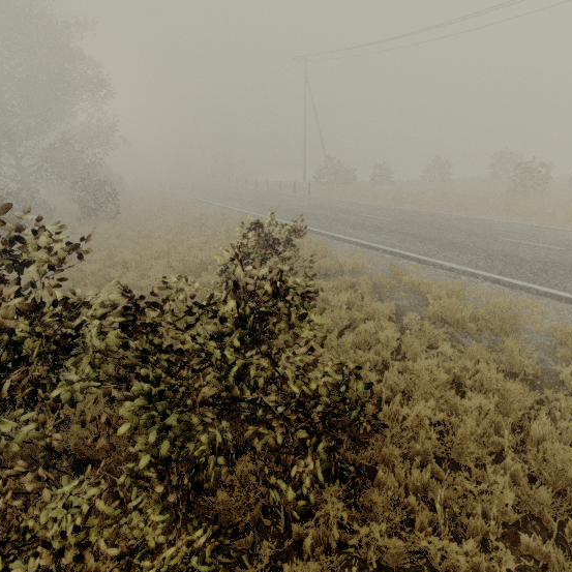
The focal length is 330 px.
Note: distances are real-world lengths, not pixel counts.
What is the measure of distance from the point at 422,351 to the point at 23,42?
3350 centimetres

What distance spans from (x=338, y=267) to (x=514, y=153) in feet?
82.3

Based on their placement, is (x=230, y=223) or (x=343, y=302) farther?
(x=230, y=223)

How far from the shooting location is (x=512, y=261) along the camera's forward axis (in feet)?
34.3

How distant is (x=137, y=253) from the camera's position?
14.1m

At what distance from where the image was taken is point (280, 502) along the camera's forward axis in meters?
3.85

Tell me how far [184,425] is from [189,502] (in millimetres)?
1297

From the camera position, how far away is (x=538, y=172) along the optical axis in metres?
20.8

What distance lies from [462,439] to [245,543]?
300 centimetres

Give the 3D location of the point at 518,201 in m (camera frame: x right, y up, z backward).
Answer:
(13.88, 5.08, -19.66)

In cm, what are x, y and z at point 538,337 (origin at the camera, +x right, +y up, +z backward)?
(527, -107, -692)

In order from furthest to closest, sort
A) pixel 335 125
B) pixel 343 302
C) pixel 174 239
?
1. pixel 335 125
2. pixel 174 239
3. pixel 343 302

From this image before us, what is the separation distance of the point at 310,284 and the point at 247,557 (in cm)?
309

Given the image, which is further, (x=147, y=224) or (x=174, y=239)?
(x=147, y=224)

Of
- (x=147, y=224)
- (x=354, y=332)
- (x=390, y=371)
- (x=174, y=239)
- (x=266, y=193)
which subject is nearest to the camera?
(x=390, y=371)

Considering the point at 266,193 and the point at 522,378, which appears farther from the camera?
the point at 266,193

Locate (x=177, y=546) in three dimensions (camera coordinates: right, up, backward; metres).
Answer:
(-0.79, -1.89, -2.43)

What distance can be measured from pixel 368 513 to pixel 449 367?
3467mm

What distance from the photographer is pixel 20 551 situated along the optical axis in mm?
2021

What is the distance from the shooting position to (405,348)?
710cm

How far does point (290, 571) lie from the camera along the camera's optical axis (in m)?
3.30

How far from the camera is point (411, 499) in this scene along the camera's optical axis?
3.98 metres
